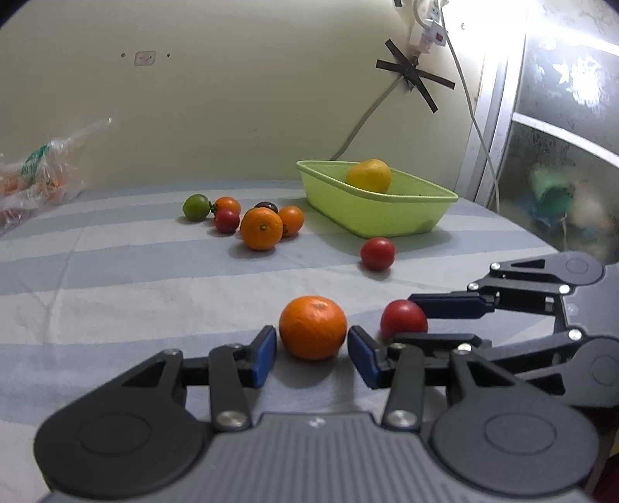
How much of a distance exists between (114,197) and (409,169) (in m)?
0.60

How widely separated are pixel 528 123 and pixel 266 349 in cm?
77.5

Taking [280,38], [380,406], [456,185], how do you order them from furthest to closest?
[456,185] → [280,38] → [380,406]

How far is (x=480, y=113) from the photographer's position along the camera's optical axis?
22.99 inches

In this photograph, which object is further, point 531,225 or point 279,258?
point 531,225

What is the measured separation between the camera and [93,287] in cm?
17.4

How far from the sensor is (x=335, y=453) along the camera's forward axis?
4.6cm

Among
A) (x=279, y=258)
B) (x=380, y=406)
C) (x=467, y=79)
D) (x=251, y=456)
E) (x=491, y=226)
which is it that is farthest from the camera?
(x=467, y=79)

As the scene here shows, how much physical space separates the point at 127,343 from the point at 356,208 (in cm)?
23.4

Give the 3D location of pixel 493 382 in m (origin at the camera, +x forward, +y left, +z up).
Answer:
(0.074, -0.057, -0.037)

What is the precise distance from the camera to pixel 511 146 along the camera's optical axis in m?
0.57

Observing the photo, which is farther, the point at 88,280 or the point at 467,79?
the point at 467,79

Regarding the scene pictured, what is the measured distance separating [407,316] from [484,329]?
9.0cm

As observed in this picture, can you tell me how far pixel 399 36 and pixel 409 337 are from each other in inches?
23.03

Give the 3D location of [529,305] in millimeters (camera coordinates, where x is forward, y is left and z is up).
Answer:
(142, -132, -25)

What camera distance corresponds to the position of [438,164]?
2.123ft

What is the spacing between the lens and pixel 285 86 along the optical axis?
42.0cm

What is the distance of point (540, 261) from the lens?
0.16 meters

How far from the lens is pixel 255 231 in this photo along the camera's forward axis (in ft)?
0.79

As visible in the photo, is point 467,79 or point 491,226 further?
point 467,79

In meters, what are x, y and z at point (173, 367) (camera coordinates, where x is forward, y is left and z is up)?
(0.083, 0.048, -0.034)

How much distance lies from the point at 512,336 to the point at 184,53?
1.804ft

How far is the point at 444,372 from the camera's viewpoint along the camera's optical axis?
93 millimetres
